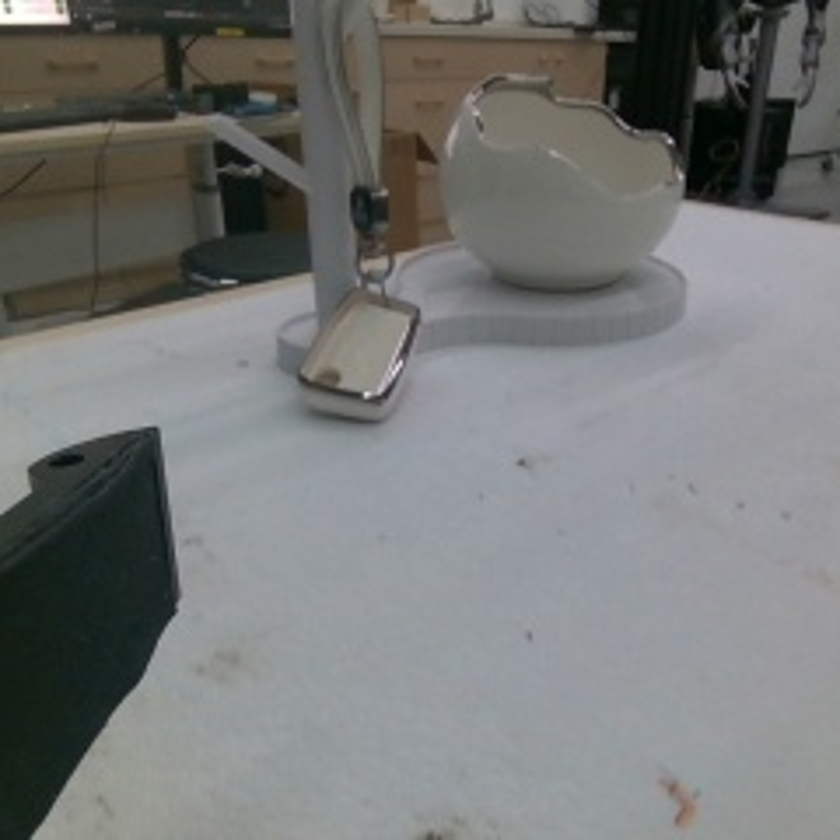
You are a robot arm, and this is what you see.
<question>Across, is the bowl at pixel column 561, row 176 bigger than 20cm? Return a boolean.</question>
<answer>false</answer>
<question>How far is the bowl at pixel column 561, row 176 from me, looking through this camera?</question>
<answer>36.8cm</answer>
